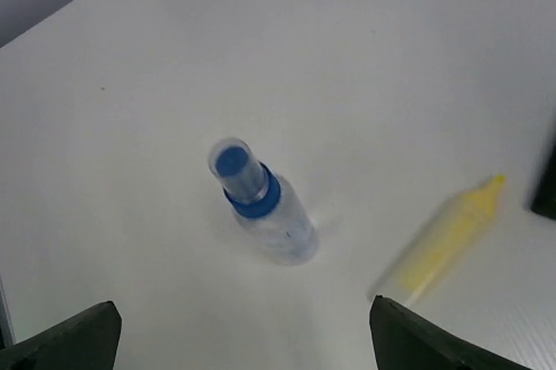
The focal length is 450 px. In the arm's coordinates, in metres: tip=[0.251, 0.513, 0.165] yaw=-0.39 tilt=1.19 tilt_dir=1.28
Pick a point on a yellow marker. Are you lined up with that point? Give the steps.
Yellow marker: pixel (440, 248)
Spot straight below the gripper: (308, 346)
Gap right in the image: about 0.080 m
Gap up in the image: about 0.049 m
Image right, in the arm's axes = (cos(yaw), sin(yaw)) = (cos(-0.39), sin(-0.39)) = (0.925, -0.380)
Image up, in the arm's axes = (-sin(yaw), cos(yaw)) = (0.380, 0.925)
Move = gap right * image right + gap up * image up = 0.080 * (0.925, -0.380) + 0.049 * (0.380, 0.925) = (0.093, 0.015) m
Target = tip + move = (0.251, 0.513) + (0.093, 0.015) = (0.344, 0.528) m
Length of the move = sqrt(0.093^2 + 0.015^2) = 0.094 m
Lined up (within 0.02 m)? 0.094 >= 0.02, so no
